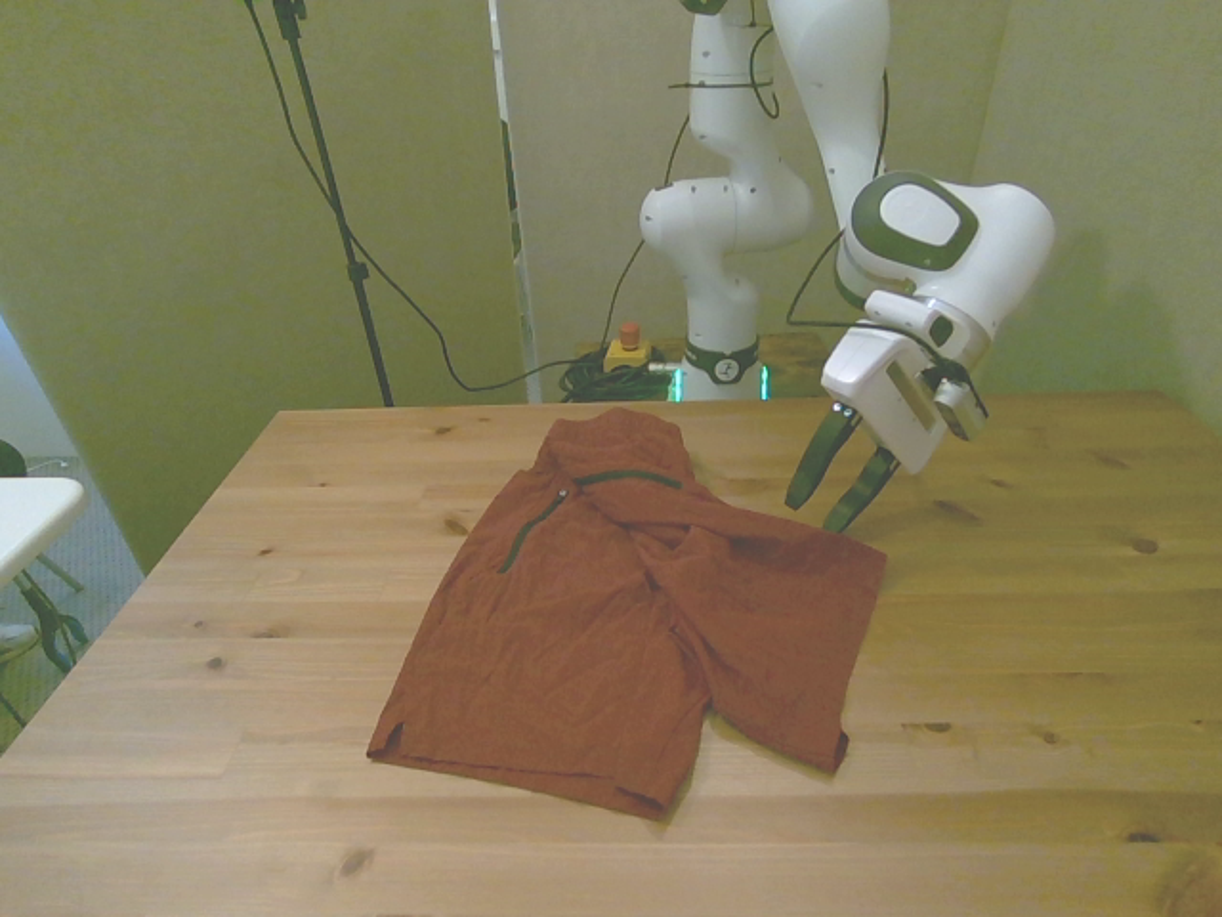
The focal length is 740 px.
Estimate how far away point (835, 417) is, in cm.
64.7
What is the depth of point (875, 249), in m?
0.67
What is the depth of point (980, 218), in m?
0.65
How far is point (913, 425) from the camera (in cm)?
69.3
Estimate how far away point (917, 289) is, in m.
0.68
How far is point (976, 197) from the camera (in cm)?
65.7
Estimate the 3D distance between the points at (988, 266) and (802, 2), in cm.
30.7
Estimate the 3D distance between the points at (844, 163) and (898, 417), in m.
0.30
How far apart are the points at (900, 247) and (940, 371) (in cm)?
11.5
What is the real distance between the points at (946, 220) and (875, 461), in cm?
22.6
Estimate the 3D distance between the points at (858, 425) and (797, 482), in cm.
7.3
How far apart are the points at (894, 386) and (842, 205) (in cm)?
25.6
